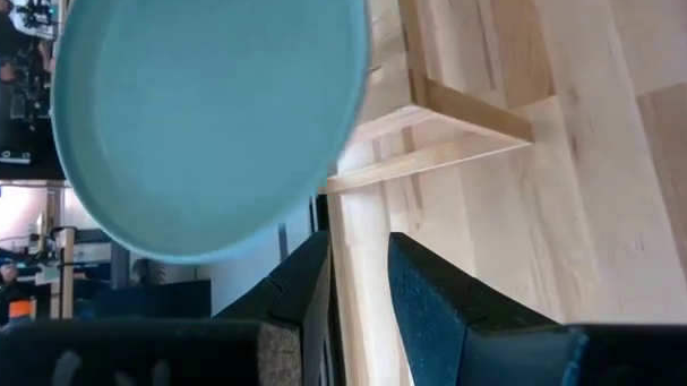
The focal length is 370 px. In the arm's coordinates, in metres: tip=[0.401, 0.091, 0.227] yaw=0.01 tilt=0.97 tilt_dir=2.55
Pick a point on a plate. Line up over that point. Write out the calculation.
Plate: at (212, 68)
Spot straight below the gripper: (600, 240)
Error right in the picture ≈ -0.093 m
Error up in the picture ≈ 0.088 m
Picture right, in the arm's axes = (cos(yaw), sin(yaw)) = (cos(0.01), sin(0.01)) = (1.000, 0.010)
Picture up, in the arm's axes = (-sin(yaw), cos(yaw)) = (-0.010, 1.000)
Move = error right × picture right + error up × picture up = -0.093 × (1.000, 0.010) + 0.088 × (-0.010, 1.000) = (-0.094, 0.087) m
Target = tip + move = (0.401, 0.091) + (-0.094, 0.087) = (0.307, 0.178) m
Distance to move = √((-0.094)² + 0.087²) = 0.128 m
Lined up to begin with (within 0.02 m)? 0.128 ≥ 0.02, so no
